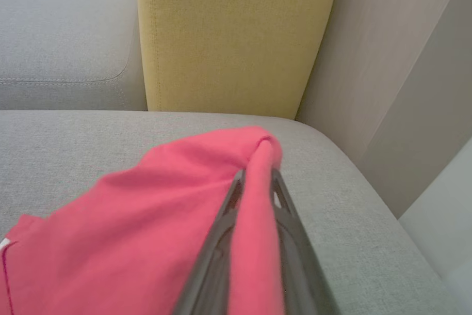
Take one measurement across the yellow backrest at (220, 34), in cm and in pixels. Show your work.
Physical size ≈ 29.9 cm
Opposite edges: (140, 34), (323, 34)
Apparent size = 323 - 140 = 183 px
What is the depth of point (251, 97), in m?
0.47
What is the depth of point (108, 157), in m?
0.26
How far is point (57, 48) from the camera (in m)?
0.46
